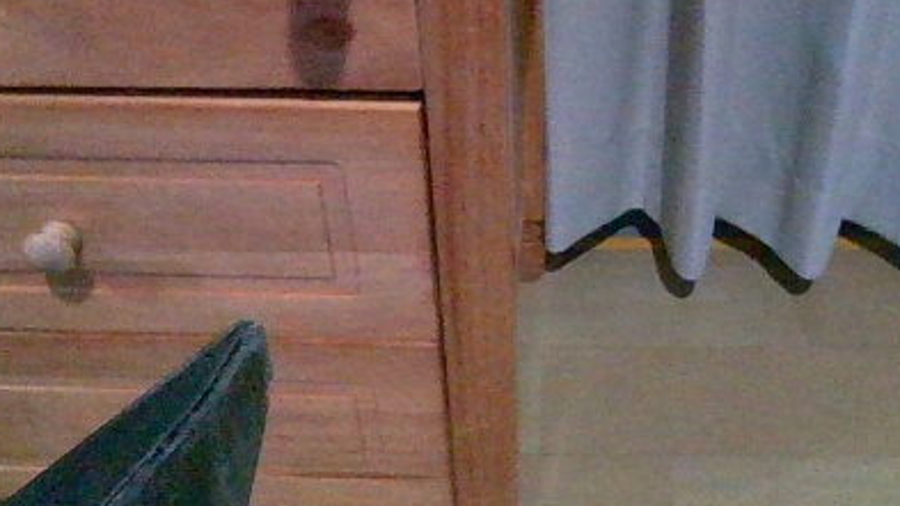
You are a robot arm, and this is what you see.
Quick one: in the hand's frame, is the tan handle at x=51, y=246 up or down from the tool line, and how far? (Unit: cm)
Down by 20.0 cm.
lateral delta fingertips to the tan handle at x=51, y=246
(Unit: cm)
Left by 26.5 cm.
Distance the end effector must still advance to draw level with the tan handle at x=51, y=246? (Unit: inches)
11.6 in.
